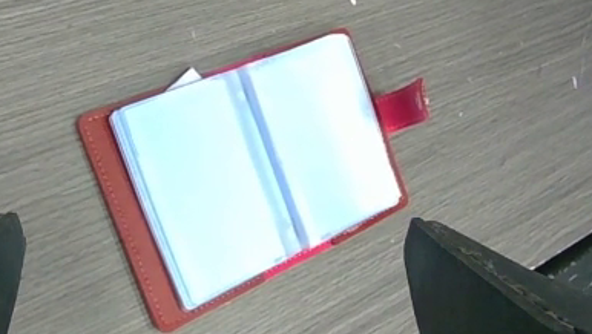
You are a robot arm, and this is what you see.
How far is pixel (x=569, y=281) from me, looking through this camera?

Depth: 44.7 centimeters.

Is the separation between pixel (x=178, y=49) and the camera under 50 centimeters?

yes

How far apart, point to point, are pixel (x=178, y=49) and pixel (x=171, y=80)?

It's about 1.6 centimeters.

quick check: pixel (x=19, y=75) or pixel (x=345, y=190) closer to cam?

Pixel (x=19, y=75) sits closer.

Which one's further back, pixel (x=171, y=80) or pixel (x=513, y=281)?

Pixel (x=171, y=80) is the farther one.

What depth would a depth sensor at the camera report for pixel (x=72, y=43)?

Roughly 28.5 centimeters.

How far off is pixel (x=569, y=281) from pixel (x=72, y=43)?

It's about 34.2 centimeters.

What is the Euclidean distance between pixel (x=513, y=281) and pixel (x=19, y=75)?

About 23.1 centimeters.

